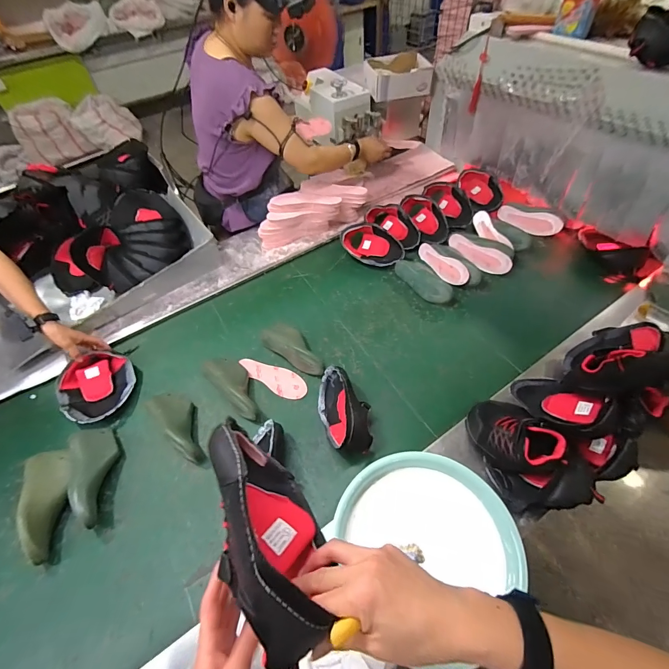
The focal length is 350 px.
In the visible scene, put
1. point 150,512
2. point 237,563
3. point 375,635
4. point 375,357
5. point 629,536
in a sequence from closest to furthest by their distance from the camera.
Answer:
point 375,635 < point 237,563 < point 150,512 < point 375,357 < point 629,536

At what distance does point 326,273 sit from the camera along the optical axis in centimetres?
119.5

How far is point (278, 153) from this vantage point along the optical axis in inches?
44.16

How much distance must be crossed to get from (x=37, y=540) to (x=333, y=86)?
1606 millimetres

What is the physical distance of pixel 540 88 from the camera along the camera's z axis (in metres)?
1.08

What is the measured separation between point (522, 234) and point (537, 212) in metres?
0.10

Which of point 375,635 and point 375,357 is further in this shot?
point 375,357

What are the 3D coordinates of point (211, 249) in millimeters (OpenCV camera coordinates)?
(-407, -282, 1167)

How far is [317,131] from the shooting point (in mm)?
1371

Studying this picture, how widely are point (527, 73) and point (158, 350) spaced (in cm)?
139.5

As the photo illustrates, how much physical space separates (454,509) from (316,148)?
42.20 inches

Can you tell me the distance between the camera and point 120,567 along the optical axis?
2.438 feet

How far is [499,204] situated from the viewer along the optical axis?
131.3 cm

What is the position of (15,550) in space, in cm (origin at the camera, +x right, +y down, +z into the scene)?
(-61.7, 41.8, 68.2)

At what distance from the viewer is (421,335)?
102.4 cm

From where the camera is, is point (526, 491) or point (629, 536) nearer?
point (526, 491)

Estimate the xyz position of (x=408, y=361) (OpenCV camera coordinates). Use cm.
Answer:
(20.5, 7.4, 97.7)

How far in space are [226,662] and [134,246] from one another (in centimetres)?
112.1

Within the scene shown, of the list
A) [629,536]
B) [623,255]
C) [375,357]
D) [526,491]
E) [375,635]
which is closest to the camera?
[375,635]

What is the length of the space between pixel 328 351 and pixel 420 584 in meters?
0.75

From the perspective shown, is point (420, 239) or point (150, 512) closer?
point (150, 512)

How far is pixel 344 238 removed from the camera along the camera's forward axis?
122.5cm

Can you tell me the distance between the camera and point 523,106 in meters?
1.14
